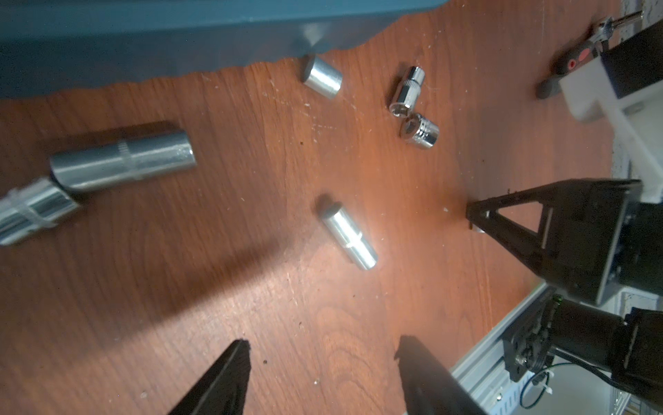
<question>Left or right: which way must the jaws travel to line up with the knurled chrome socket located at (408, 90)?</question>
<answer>right</answer>
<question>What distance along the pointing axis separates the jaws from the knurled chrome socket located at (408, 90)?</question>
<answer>0.118 m</answer>
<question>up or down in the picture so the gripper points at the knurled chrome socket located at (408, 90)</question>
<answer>up</answer>
